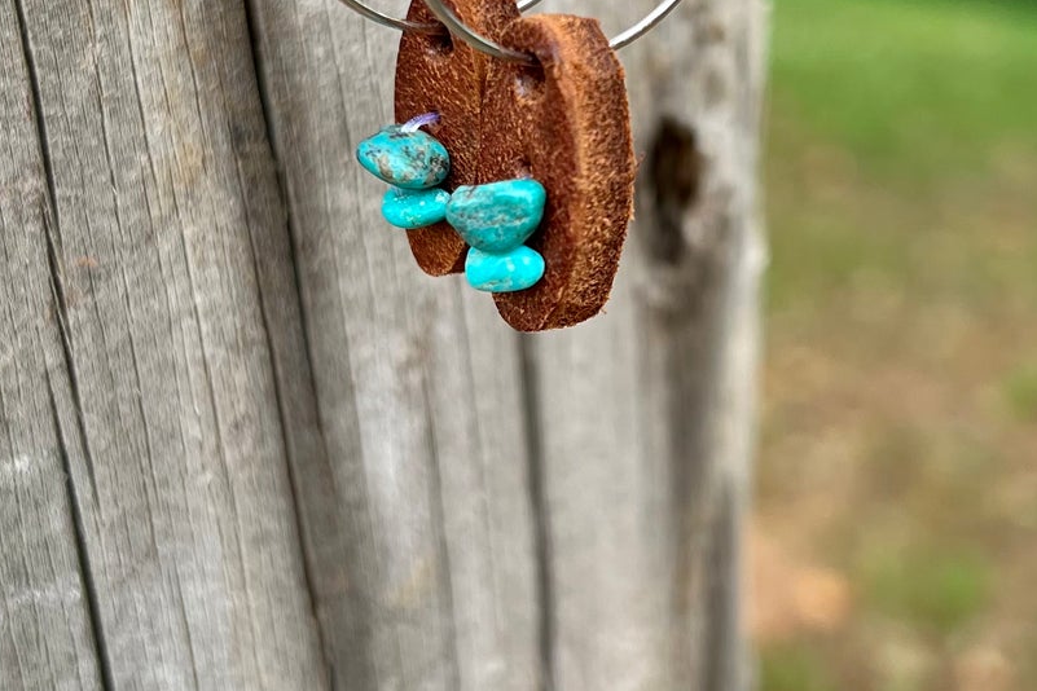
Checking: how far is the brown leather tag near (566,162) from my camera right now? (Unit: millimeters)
198 mm
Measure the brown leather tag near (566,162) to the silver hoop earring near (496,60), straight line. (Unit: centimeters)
1.0 cm
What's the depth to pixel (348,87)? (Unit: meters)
0.230 m
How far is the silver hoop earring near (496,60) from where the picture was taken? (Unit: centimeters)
20.2 cm
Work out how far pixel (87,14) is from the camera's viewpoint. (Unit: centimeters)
21.1 cm
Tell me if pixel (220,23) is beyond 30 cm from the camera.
No
